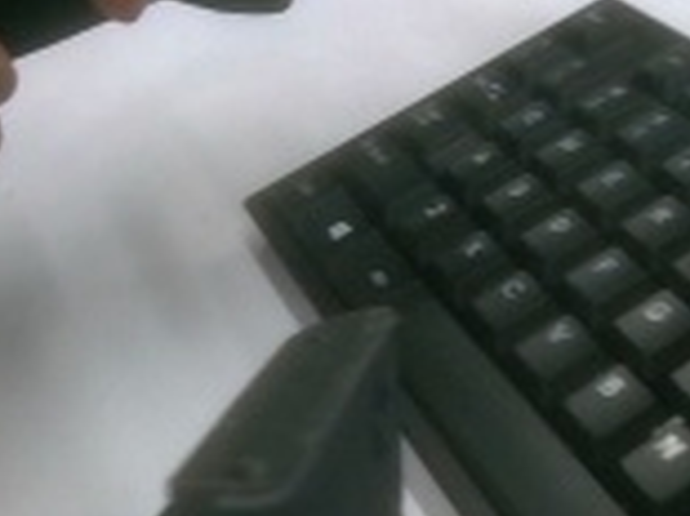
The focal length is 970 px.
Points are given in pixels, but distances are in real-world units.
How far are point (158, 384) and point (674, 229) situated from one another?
0.447 feet

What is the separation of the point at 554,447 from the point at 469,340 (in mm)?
36

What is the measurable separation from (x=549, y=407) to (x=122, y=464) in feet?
0.36

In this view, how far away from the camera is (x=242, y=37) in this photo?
0.39 metres

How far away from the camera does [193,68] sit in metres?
0.38

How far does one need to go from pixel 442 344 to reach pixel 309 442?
136 mm

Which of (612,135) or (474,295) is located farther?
(612,135)

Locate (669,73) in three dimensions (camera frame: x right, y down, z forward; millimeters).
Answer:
(85, -50, 248)

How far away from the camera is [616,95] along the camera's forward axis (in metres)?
0.25

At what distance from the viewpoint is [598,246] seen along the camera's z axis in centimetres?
21.3

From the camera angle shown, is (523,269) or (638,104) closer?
(523,269)

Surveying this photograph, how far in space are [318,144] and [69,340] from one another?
0.09 meters

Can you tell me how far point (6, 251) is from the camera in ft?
1.08

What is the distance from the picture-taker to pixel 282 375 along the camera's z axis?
0.09 metres

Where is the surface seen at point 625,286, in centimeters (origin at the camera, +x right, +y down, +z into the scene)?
(5.9, 0.6, 20.0)

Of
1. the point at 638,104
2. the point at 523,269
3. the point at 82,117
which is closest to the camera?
the point at 523,269

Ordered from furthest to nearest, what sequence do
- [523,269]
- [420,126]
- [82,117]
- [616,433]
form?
[82,117] → [420,126] → [523,269] → [616,433]

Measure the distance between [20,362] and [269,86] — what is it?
12.7 cm

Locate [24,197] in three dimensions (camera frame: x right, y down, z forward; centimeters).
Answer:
(-10.1, -1.9, 35.1)

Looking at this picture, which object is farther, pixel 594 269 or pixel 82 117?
pixel 82 117

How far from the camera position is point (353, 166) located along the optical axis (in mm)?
269

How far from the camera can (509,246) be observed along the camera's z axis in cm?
22.8

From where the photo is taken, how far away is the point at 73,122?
0.38m
